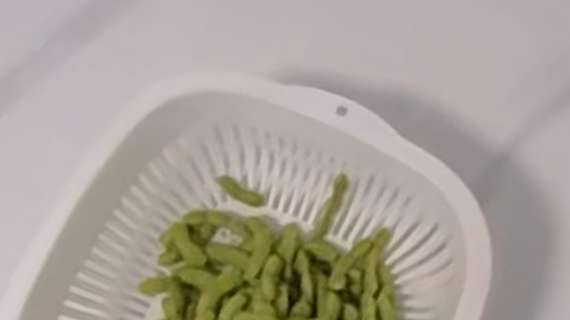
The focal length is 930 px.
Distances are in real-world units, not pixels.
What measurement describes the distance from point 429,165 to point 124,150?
0.181 meters

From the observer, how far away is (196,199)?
2.025 feet

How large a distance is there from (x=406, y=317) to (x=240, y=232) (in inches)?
4.76

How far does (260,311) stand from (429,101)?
7.51 inches

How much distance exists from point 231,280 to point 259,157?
0.273 feet

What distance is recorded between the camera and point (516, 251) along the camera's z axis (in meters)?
0.635

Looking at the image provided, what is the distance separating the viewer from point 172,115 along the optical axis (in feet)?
1.861

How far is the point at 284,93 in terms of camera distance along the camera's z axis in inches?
21.95

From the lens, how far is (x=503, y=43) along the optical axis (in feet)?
2.138

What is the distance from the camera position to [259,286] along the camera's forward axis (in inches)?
22.60

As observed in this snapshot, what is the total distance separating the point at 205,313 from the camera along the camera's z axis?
569 mm

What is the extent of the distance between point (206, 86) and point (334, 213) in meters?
0.117

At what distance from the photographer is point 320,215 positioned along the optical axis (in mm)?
608

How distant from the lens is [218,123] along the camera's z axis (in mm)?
590

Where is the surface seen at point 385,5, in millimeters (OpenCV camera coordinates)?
(72, -110, 670)

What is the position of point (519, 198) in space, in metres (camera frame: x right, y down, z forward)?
(0.162, 0.026, 0.631)

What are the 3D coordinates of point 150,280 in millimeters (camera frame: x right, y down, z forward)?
(-85, 77, 605)

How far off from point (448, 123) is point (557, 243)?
0.370 ft
